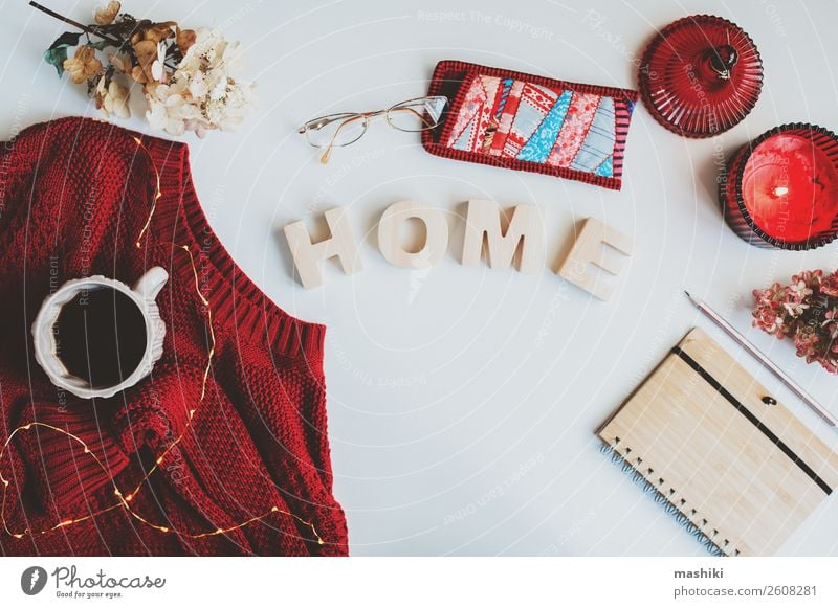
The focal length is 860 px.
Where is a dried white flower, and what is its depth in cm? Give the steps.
Position in the image: (200, 89)
Endpoints: (166, 131), (238, 45)
Size in pixels = √((238 - 166)² + (131 - 45)²) = 112 px
True size ≈ 9.4 cm
Depth = focal length · true size / size in pixels = 860 · 9.4 / 112 = 72.2 cm
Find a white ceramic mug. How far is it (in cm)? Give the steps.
Position in the image: (91, 284)
Endpoints: (39, 363), (168, 278)
Size in pixels = √((168 - 39)² + (363 - 278)²) = 154 px
True size ≈ 12.0 cm
Depth = focal length · true size / size in pixels = 860 · 12.0 / 154 = 67.0 cm
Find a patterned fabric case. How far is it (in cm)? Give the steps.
Position in the image: (531, 124)
Endpoints: (428, 94), (623, 140)
Size in pixels = √((623 - 428)² + (140 - 94)²) = 200 px
True size ≈ 18.1 cm
Depth = focal length · true size / size in pixels = 860 · 18.1 / 200 = 77.8 cm
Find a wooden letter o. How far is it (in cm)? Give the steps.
Position in the image: (431, 234)
Endpoints: (378, 224), (447, 246)
Size in pixels = √((447 - 378)² + (246 - 224)²) = 72 px
True size ≈ 6.5 cm
Depth = focal length · true size / size in pixels = 860 · 6.5 / 72 = 77.6 cm
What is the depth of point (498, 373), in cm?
79.9
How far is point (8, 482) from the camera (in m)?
0.71
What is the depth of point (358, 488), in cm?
78.2
